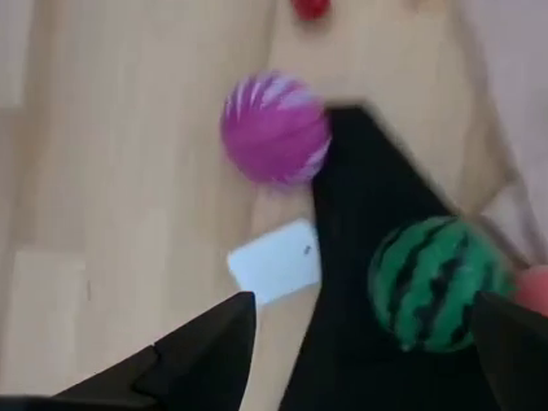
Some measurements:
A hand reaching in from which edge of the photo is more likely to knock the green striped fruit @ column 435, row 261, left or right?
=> right
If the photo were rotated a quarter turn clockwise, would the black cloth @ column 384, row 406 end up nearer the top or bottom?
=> bottom
